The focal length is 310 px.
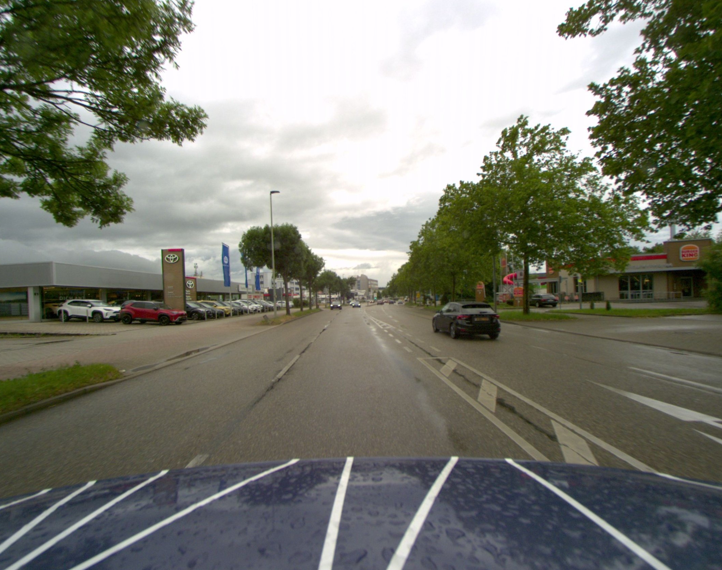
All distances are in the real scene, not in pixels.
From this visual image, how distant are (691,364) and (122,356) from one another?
15920 millimetres

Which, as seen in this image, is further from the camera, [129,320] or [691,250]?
[691,250]

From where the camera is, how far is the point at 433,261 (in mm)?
33897

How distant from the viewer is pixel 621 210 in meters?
20.4

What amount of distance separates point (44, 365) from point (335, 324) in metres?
14.0

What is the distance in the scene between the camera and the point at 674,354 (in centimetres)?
904

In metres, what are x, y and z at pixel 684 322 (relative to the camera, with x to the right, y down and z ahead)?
(15.65, 1.86, 15.46)

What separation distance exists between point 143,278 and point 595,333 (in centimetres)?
3267

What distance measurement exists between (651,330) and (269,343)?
16342mm

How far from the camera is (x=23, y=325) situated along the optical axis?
18.6 meters

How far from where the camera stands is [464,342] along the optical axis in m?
10.7

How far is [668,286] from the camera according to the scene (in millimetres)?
36704

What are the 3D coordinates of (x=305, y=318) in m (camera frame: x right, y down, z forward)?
(-5.42, 3.23, 29.32)

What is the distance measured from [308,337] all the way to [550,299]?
28812 mm

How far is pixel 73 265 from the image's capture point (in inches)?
823

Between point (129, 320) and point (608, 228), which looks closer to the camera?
point (608, 228)

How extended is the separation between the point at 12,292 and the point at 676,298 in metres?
61.9

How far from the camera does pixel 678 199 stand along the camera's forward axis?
346 inches

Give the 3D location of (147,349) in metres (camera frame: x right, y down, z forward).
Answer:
(-7.91, 2.40, 11.03)

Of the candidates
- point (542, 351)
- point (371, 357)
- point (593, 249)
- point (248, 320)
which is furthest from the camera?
point (248, 320)

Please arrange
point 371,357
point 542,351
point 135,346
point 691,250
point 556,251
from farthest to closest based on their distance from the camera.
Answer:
point 691,250 → point 556,251 → point 135,346 → point 542,351 → point 371,357

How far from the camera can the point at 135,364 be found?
337 inches

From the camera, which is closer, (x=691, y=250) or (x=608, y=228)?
(x=608, y=228)
